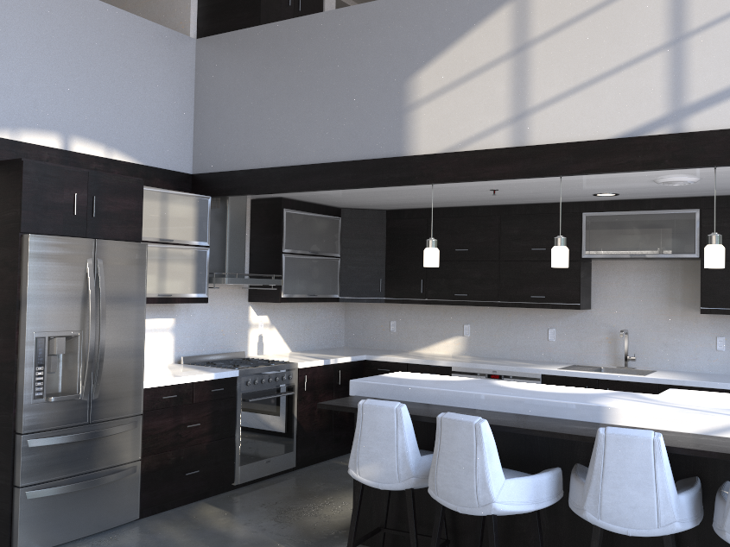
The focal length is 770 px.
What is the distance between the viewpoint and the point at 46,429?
4219 millimetres

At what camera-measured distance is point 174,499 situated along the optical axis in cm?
510

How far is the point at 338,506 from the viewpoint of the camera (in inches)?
209

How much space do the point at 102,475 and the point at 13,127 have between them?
2.24 m

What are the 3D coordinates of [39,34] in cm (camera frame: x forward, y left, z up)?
(491, 212, 156)

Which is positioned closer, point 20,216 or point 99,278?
point 20,216

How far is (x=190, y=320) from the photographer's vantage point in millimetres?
6139

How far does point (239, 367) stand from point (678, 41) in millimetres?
3829

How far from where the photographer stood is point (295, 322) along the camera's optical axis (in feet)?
24.1

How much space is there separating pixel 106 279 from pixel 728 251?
452 cm

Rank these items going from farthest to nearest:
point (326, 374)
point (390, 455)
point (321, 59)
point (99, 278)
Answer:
point (326, 374), point (321, 59), point (99, 278), point (390, 455)

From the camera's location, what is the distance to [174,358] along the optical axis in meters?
6.00

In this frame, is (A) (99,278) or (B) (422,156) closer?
(A) (99,278)

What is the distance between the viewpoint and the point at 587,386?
6.09 meters

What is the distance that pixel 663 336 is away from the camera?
21.1 ft

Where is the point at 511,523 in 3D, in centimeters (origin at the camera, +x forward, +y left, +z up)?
(405, -77, -131)

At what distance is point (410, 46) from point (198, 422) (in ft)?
9.66

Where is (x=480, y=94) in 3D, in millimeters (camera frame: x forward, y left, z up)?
(4832, -729, 1130)

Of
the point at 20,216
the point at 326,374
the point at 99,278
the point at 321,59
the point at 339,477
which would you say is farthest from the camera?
the point at 326,374

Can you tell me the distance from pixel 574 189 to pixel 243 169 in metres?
2.50

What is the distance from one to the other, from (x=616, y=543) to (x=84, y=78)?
172 inches

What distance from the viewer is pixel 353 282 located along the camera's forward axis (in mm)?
7386

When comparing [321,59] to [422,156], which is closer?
[422,156]
